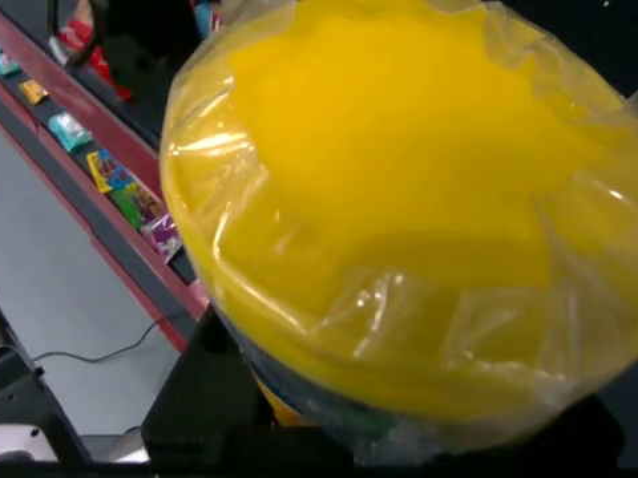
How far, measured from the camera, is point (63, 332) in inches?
50.72

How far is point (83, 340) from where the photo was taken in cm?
127.0

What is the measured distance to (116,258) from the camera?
1.312 meters

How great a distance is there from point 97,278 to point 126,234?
55.3 cm

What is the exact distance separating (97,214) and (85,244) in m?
0.114

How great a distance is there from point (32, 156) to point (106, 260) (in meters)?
0.585

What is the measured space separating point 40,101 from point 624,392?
4.269ft

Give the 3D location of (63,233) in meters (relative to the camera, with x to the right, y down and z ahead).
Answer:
(-0.859, -0.019, 1.465)

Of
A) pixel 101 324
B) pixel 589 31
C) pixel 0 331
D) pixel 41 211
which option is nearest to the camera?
pixel 589 31

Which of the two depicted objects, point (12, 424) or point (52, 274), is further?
point (52, 274)

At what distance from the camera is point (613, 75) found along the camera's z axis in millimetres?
366

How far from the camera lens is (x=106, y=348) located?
1251mm

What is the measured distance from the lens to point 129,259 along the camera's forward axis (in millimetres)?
1306

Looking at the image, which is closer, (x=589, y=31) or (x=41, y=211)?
(x=589, y=31)

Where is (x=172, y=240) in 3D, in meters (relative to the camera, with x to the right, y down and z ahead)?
(-0.284, 0.005, 0.843)

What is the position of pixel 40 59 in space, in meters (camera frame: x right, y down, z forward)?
(-0.327, -0.211, 0.512)

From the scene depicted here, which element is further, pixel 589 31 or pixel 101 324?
pixel 101 324

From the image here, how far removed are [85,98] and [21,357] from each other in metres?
0.279

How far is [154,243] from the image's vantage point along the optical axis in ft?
2.756

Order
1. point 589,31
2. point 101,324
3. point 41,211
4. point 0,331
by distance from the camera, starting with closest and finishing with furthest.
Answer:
point 589,31
point 0,331
point 101,324
point 41,211

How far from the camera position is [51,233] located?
4.824ft

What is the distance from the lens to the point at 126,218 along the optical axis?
88.2cm

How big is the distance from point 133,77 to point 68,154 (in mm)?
685
